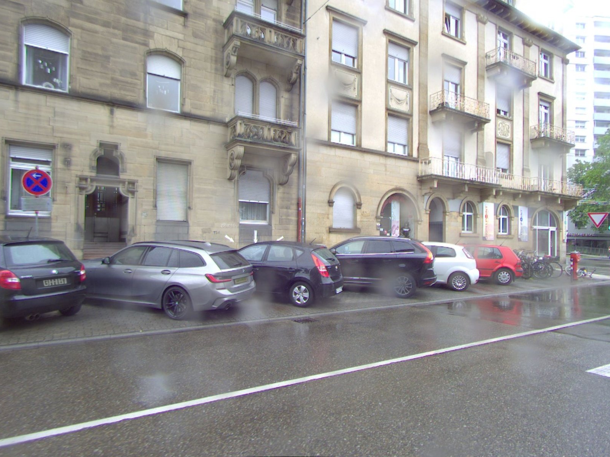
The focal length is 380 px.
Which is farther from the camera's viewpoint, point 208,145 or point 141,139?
point 208,145

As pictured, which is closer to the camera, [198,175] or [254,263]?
[254,263]

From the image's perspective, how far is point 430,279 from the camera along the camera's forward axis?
10.7m

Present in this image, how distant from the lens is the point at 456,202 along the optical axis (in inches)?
852

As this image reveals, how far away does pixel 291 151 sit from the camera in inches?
580

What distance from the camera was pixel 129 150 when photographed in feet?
40.9

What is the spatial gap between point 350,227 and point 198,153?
7.56 meters

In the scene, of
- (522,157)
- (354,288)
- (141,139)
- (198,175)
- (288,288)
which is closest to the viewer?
(288,288)

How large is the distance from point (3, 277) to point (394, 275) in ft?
29.2

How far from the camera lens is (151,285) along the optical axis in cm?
737

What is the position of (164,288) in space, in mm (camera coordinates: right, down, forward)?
(-2880, 1185, 7563)

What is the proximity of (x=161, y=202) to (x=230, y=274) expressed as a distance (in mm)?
6888

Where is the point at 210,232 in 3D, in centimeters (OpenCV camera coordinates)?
(-355, 16, 1397)

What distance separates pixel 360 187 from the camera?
18.0 m

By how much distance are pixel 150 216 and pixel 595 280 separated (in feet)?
58.1

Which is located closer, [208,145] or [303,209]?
[208,145]

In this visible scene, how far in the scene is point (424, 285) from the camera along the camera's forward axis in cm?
1056

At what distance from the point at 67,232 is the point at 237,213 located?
5.82 m

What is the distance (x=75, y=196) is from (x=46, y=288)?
627cm

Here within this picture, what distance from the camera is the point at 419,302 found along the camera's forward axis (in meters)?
10.4

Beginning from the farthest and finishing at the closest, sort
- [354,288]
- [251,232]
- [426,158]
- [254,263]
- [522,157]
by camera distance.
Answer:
[522,157] → [426,158] → [251,232] → [354,288] → [254,263]

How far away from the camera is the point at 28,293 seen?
20.3ft

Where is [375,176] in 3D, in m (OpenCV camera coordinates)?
(3.43, -2.43, 18.51)
